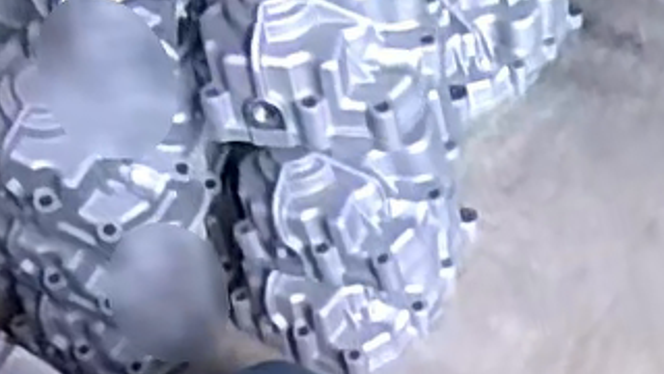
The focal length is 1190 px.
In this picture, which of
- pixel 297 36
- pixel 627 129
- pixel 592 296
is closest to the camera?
pixel 297 36

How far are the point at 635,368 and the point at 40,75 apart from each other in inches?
22.42

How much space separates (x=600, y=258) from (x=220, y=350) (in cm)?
37.5

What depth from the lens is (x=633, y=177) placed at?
119.1 cm

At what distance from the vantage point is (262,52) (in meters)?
0.849

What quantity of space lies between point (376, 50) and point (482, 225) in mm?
347

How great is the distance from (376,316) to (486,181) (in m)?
0.212

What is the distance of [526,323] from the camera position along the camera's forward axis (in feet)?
3.631

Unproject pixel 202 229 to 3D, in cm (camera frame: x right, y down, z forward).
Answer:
(-11.9, 3.9, 110.7)

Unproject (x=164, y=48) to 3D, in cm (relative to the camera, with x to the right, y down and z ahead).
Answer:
(-13.2, -10.9, 94.5)

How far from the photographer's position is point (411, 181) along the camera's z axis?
1.019m

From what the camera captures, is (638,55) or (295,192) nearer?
(295,192)

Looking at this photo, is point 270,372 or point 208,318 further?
point 208,318

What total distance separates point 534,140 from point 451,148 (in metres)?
0.212

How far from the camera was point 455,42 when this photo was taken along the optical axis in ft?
4.136

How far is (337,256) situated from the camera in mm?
1007

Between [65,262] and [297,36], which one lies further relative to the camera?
[65,262]

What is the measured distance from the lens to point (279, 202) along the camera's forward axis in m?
0.996

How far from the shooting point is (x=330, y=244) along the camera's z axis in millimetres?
1001

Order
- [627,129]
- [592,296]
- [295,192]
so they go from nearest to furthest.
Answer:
1. [295,192]
2. [592,296]
3. [627,129]

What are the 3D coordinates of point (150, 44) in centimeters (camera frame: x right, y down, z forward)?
(-14.1, -11.1, 93.5)

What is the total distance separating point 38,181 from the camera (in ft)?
3.028

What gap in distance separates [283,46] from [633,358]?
45.6 centimetres
